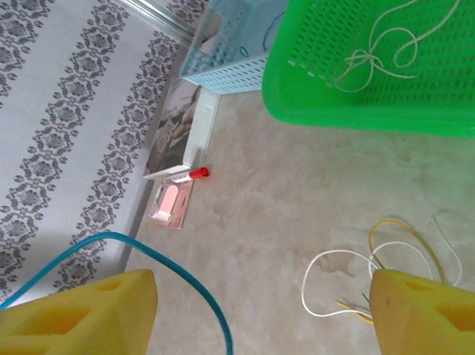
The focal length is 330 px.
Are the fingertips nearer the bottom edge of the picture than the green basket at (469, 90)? yes
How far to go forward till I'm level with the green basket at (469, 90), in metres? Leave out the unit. 0.186
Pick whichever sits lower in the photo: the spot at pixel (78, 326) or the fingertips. the spot at pixel (78, 326)
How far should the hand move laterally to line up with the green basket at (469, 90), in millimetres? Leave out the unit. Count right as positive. 163
